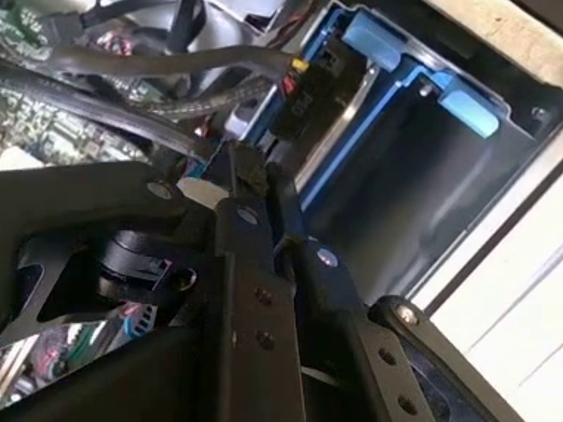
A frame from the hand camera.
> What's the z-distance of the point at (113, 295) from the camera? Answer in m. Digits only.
0.101
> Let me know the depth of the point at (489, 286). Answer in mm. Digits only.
351
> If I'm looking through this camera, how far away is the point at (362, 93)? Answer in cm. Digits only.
17.1
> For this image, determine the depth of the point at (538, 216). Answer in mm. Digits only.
334
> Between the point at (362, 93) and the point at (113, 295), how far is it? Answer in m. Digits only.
0.100
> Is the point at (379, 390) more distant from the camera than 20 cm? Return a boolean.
False
